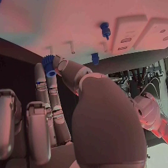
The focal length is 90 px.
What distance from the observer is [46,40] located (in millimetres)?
131

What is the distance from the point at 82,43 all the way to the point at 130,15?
0.10 m

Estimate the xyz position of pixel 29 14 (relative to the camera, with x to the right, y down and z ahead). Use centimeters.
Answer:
(-6.0, -6.7, 7.3)

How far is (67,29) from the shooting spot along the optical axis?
12.1 centimetres

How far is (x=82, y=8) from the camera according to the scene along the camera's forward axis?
0.299ft

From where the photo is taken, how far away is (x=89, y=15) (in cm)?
10.4

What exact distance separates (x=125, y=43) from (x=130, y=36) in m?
0.03

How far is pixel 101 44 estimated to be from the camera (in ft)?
0.63

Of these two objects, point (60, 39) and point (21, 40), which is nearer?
point (21, 40)

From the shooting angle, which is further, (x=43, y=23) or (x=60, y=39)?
(x=60, y=39)

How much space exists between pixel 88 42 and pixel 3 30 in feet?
0.50

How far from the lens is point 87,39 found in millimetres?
161

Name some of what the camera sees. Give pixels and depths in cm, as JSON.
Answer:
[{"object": "thin pins", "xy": [72, 48], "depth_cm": 15.8}]

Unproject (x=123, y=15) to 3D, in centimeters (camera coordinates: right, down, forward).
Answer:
(6.0, -8.3, 10.8)

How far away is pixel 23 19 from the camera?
0.246 ft

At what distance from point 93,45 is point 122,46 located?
72mm

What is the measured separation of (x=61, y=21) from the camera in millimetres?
103
